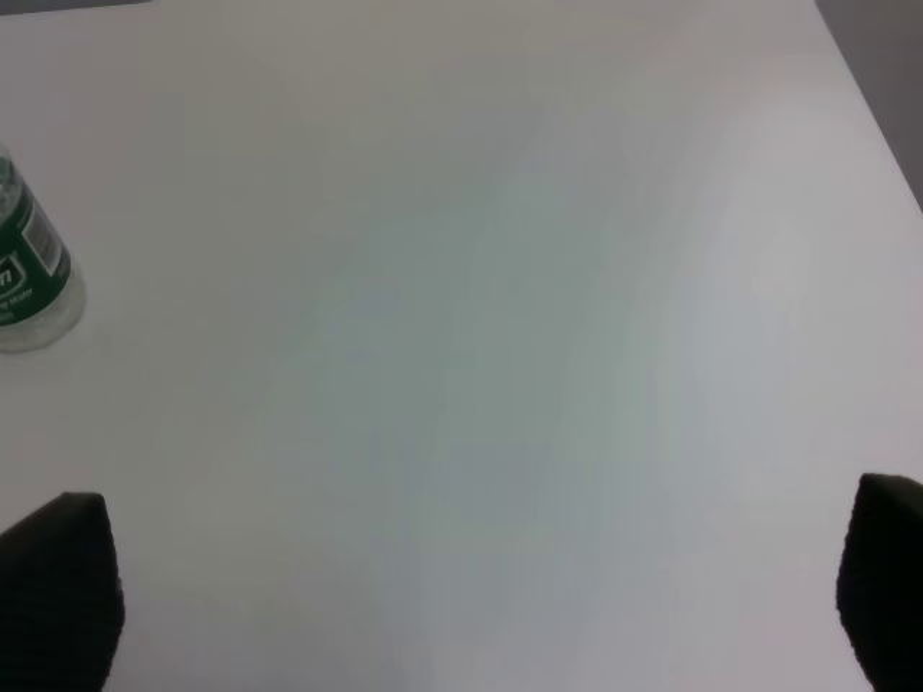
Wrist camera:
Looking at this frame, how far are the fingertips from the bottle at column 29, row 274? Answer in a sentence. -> The Euclidean distance from the gripper fingertips to the bottle at column 29, row 274 is 339 mm.
